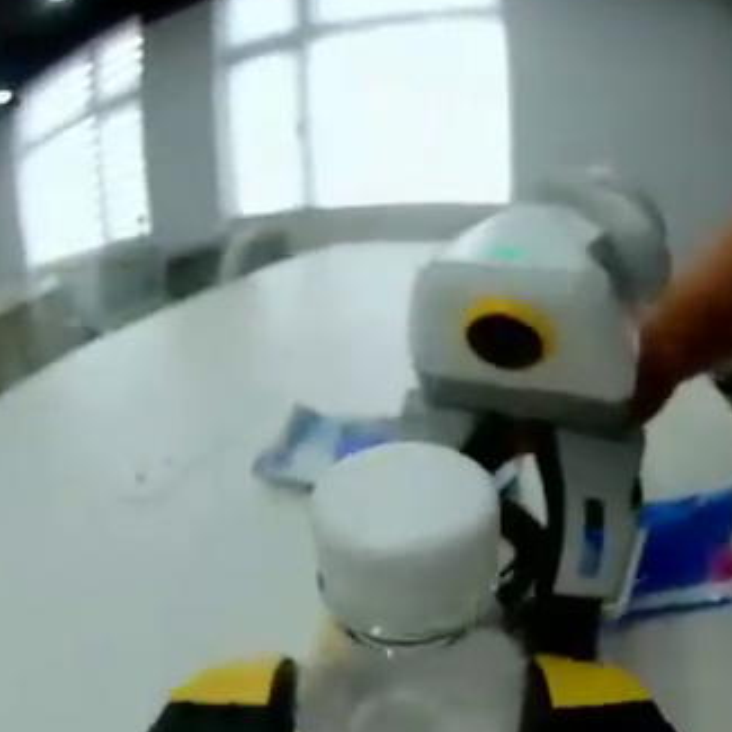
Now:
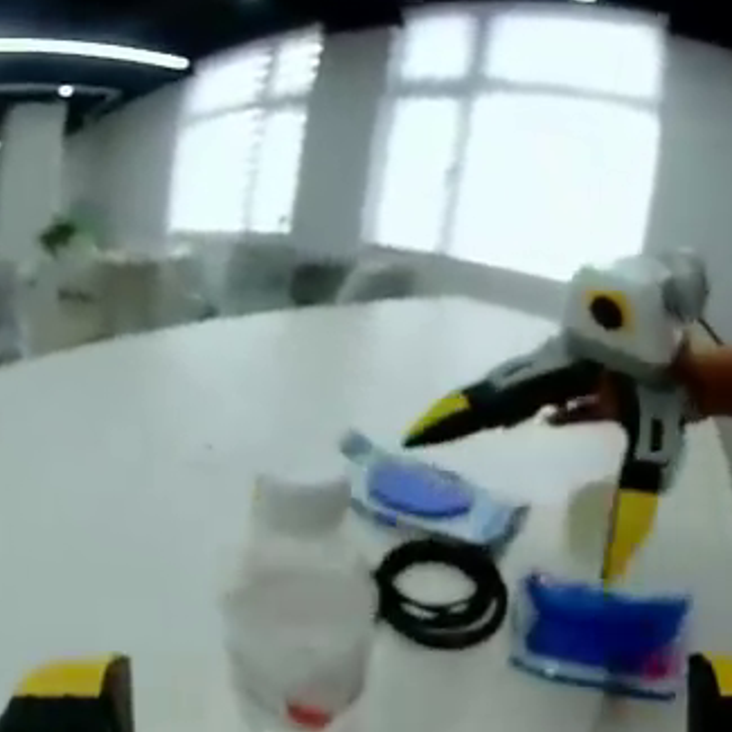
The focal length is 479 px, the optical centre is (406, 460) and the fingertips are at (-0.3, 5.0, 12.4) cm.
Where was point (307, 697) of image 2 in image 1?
out of view
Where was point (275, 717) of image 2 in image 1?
out of view
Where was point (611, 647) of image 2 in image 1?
[675, 563]
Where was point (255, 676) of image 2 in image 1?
out of view
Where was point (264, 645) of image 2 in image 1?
out of view
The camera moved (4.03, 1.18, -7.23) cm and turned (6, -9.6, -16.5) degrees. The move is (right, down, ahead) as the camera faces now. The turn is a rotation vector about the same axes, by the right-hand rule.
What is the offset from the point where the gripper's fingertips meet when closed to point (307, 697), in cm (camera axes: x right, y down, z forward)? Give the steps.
Same point in image 1: out of view, so can't triangulate
Depth by eye ≈ 16.4 cm
Right of the camera ≈ -3.8 cm
Down from the camera ≈ 9.0 cm
From the fingertips = (right, down, depth) - fingertips = (-3.8, 9.0, 16.4) - (-0.3, 5.0, 12.4) = (-3.5, 4.0, 4.0) cm
Between the fingers? no
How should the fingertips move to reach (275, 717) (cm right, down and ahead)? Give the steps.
Same point in image 1: out of view, so can't triangulate
Depth by eye ≈ 17.1 cm
Right of the camera ≈ -5.4 cm
Down from the camera ≈ 10.5 cm
From the fingertips = (right, down, depth) - fingertips = (-5.4, 10.5, 17.1) - (-0.3, 5.0, 12.4) = (-5.1, 5.5, 4.7) cm
Between the fingers? no
